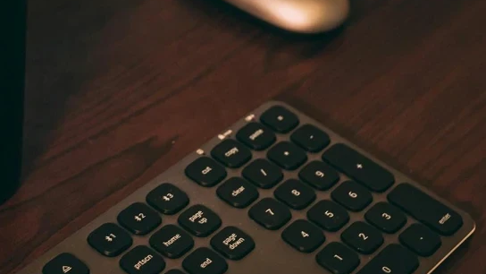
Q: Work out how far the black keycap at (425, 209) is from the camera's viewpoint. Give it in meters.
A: roughly 0.745m
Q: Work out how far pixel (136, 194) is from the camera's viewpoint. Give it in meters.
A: roughly 0.741m
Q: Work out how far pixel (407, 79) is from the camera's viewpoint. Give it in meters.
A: roughly 0.847m
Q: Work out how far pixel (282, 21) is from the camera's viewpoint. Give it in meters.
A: roughly 0.858m
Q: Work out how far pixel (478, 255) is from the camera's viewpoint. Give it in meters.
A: roughly 0.740m
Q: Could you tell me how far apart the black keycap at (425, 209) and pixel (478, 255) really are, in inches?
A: roughly 1.2in
